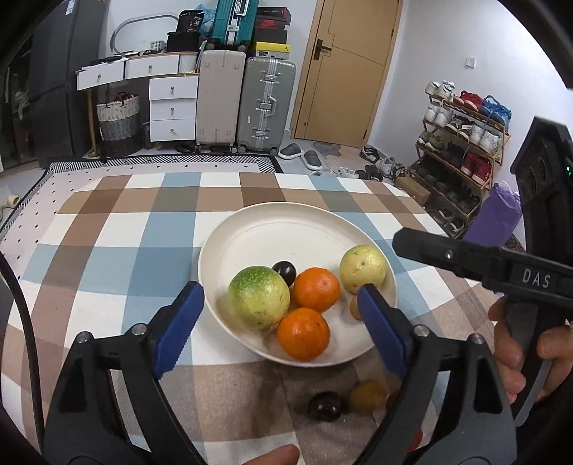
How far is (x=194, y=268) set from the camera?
0.227 metres

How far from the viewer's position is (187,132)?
1584mm

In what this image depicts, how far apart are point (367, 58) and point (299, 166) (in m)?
1.633

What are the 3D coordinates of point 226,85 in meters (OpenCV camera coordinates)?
(-0.411, -1.053, 1.398)

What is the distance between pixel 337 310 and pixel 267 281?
97 mm

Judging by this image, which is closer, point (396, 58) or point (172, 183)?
point (172, 183)

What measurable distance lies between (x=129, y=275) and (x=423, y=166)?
204.7cm

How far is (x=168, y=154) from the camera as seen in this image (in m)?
1.541

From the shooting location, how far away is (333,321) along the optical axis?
8.00 inches

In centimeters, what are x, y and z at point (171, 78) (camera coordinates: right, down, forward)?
(-82.5, -110.1, 124.1)

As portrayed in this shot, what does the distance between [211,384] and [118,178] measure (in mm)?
386

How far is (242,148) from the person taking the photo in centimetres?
176.6

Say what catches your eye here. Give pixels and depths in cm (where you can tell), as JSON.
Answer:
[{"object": "cream plate", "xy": [251, 229], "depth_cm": 27.5}, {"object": "brown fruit", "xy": [367, 397], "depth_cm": 12.5}, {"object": "pale guava", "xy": [362, 267], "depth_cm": 20.9}, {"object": "checked tablecloth", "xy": [107, 233], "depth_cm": 23.1}, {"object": "dark plum", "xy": [285, 273]}, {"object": "green-yellow guava", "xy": [259, 298], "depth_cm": 15.8}]

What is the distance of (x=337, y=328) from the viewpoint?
0.197 m

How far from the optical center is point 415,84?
5.423 feet

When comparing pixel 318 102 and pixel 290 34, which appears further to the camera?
pixel 318 102

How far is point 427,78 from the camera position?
4.876 feet

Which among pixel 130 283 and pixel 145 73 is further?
pixel 145 73
